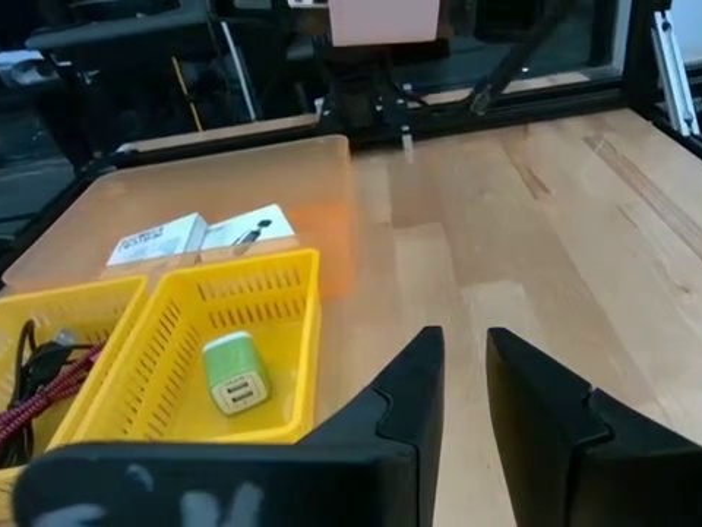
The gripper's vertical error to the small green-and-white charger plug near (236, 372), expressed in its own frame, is 10 centimetres down.
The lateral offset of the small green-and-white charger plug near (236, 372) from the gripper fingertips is 12 centimetres to the left.
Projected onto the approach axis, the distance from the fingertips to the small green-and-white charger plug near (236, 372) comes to 14 centimetres.
